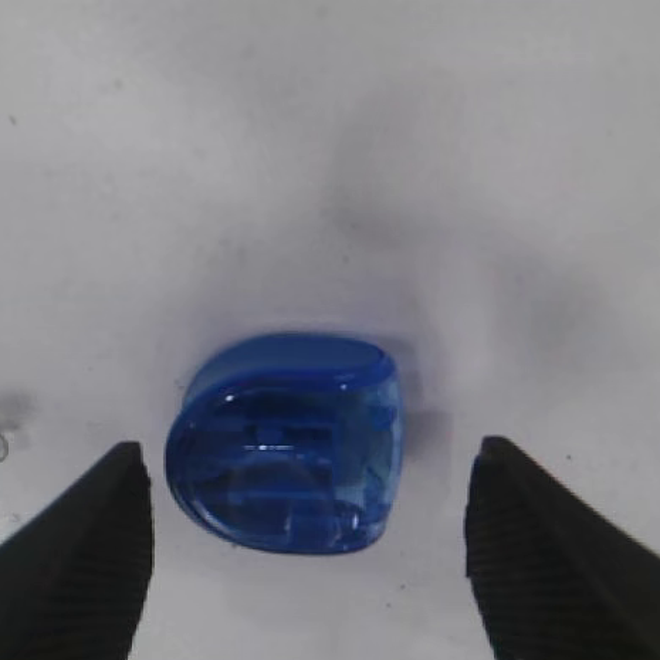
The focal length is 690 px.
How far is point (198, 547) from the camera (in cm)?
14.4
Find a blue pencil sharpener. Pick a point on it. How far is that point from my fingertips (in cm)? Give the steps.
Where the fingertips would meet: at (305, 459), depth ≈ 12.1 cm
Blue pencil sharpener: at (287, 443), depth ≈ 11.7 cm
Forward = object depth - fingertip depth = 11.7 - 12.1 = -0.4 cm
Right of the fingertips ≈ -0.3 cm
Down from the fingertips ≈ -0.3 cm
Total distance = √(forward² + right² + down²) = √((-0.4)² + (-0.3)² + (-0.3)²) = 0.6 cm
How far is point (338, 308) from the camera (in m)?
0.126
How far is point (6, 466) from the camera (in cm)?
13.8
